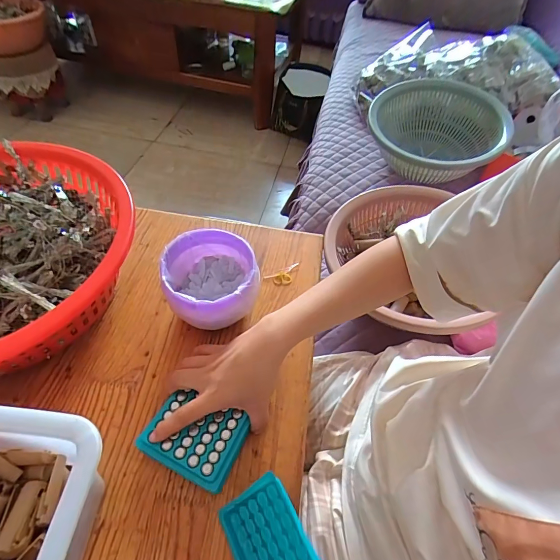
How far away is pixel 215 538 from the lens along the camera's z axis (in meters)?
0.325

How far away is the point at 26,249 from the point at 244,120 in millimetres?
1466

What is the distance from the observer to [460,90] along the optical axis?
2.520 feet

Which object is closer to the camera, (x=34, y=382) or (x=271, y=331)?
(x=271, y=331)

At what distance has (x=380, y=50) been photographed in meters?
1.242

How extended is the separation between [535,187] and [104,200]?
0.475 meters

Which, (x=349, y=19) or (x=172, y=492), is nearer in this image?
(x=172, y=492)

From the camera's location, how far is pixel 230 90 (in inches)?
64.16

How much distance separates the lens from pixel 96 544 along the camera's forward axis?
31.7 cm

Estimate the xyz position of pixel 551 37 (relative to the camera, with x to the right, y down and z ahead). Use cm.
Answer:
(90.7, -81.1, 117.3)

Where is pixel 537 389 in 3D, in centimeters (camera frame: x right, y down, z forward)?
(16.8, 7.1, 22.9)

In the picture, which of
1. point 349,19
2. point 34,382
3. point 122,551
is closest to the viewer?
point 122,551

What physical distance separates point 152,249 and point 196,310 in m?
0.189

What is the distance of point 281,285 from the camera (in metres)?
0.499

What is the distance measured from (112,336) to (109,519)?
0.639 ft

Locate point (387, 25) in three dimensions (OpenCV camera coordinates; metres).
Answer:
(0.389, -0.918, 1.267)

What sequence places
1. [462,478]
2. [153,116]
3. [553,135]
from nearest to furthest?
1. [462,478]
2. [553,135]
3. [153,116]

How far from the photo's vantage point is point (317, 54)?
2.043 metres

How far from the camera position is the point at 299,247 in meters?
0.543

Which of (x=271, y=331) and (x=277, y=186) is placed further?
(x=277, y=186)

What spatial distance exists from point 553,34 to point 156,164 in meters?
1.499

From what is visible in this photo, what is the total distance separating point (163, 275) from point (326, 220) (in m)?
0.454

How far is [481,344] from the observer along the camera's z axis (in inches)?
20.04
